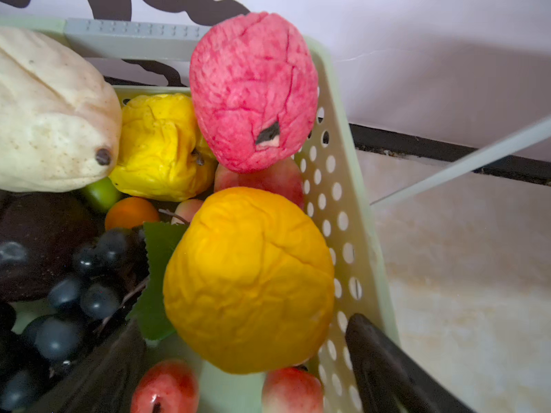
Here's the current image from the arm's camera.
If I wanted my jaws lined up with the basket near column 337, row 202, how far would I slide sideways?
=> right by 49 mm
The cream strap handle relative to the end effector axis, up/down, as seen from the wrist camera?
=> up by 61 mm
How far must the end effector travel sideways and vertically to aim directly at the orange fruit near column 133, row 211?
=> left by 67 mm and up by 16 mm
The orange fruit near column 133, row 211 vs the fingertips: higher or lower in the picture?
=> higher
